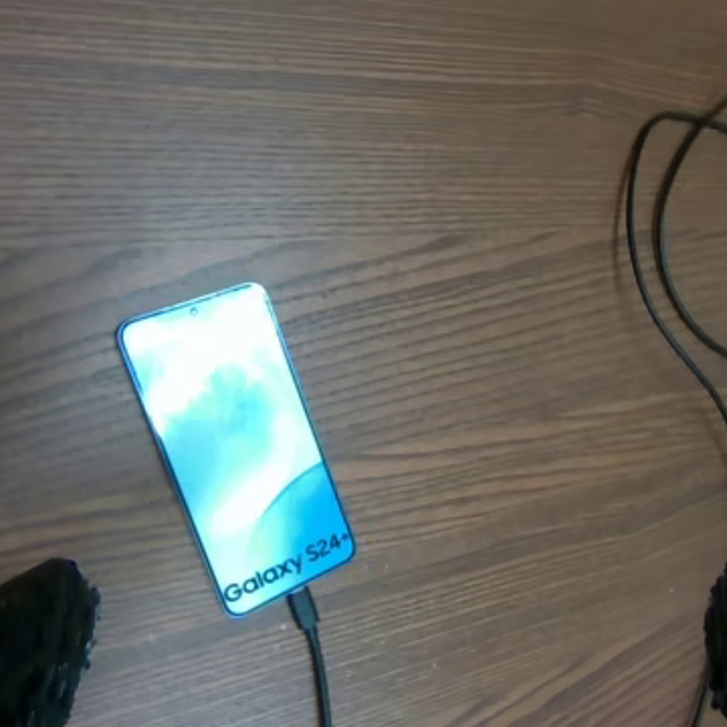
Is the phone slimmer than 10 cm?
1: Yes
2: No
1

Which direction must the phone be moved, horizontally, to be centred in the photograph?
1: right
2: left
1

